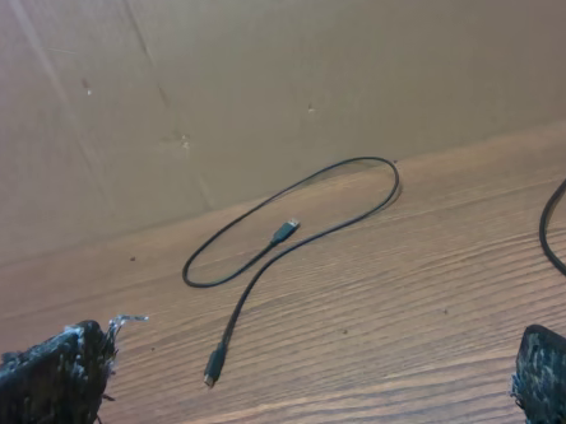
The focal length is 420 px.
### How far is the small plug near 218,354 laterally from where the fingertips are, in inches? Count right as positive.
-3.5

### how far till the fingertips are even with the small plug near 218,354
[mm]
196

